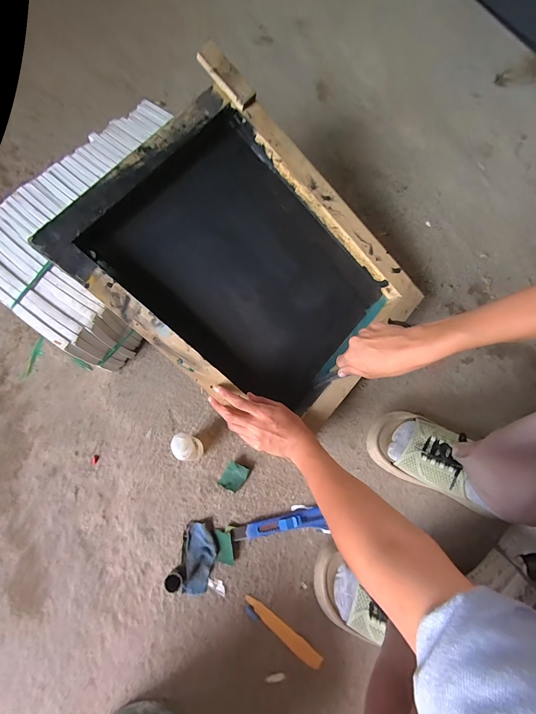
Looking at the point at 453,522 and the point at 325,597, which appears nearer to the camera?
the point at 325,597

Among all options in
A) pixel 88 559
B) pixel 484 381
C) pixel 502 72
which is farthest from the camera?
pixel 502 72

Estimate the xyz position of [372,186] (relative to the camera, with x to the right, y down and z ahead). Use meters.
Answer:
(0.234, -0.384, 0.689)

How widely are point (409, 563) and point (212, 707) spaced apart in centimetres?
42.7

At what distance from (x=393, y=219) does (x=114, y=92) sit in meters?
0.777

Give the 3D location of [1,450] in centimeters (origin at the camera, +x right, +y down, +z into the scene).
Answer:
(-44.6, 15.6, 51.1)

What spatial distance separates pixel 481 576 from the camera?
430 mm

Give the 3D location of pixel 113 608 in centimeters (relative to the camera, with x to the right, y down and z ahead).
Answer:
(-22.3, 36.5, 44.2)

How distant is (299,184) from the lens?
1.610 feet

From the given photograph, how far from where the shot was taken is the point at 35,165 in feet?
2.353

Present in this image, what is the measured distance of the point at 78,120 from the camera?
758 millimetres

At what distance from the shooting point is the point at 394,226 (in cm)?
65.2

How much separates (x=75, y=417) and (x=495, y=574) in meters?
0.678

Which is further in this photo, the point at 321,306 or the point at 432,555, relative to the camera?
the point at 321,306

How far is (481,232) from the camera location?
0.656 metres

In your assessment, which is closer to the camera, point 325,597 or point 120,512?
point 325,597

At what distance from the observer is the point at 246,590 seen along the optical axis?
1.485 feet

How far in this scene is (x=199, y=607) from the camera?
445 mm

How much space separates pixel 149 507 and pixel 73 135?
0.879 metres

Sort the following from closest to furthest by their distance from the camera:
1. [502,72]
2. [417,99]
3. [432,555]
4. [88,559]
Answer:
[432,555], [88,559], [417,99], [502,72]

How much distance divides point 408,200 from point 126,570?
871mm

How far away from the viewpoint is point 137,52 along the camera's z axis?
0.825m

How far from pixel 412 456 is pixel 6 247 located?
27.68 inches
